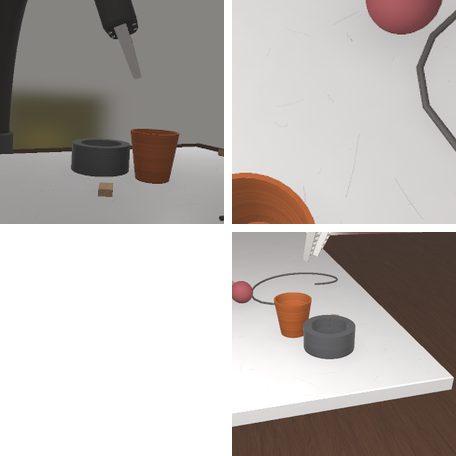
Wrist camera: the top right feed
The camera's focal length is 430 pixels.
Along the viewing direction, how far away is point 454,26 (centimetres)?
Its depth is about 37.3 cm.
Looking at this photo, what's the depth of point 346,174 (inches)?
12.5 in or so.
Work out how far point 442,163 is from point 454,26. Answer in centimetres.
Estimated: 11.8 cm.
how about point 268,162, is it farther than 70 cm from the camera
No.
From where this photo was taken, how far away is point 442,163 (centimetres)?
Roughly 32.5 cm.
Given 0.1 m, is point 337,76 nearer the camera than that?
No.
